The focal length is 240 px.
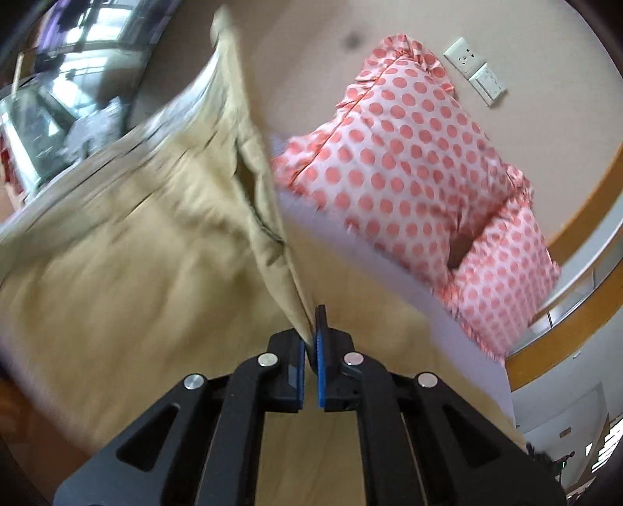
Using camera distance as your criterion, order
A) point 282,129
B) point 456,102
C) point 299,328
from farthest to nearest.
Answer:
point 282,129 > point 456,102 > point 299,328

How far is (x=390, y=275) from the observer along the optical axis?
41.4 centimetres

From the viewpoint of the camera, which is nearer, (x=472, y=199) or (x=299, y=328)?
(x=299, y=328)

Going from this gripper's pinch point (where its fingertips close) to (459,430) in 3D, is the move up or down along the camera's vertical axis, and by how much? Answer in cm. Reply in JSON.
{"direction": "down", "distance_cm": 1.7}

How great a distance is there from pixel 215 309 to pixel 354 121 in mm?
395

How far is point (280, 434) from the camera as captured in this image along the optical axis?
124 mm

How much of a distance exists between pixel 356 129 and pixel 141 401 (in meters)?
0.459

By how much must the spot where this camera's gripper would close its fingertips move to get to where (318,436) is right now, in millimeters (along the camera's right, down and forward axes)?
(6, 101, 10)

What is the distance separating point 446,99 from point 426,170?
0.598 feet

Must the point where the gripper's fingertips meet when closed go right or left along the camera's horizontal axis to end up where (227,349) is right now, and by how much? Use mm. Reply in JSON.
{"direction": "left", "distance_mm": 53}

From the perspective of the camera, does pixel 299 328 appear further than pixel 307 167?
No

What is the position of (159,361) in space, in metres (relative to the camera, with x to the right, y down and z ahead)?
(-0.091, 0.065, 0.113)

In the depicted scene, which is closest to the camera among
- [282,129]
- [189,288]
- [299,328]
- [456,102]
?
[299,328]

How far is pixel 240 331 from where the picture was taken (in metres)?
0.148

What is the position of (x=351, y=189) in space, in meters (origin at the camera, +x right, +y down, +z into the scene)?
(0.069, -0.108, 0.386)

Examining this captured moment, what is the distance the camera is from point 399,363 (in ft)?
0.746

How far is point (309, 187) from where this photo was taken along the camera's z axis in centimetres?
38.9

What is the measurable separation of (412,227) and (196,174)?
1.237 feet

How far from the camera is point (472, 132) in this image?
1.268 feet

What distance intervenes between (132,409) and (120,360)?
1.22 inches

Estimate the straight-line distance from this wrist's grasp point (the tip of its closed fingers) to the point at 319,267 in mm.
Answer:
121

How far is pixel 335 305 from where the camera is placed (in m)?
0.231

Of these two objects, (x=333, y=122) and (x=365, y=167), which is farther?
(x=333, y=122)

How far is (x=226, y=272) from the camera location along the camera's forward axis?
0.167m

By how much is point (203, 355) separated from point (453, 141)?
543 millimetres

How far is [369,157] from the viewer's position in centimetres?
37.8

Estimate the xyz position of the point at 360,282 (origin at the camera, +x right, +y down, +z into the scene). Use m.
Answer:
(0.059, 0.033, 0.274)
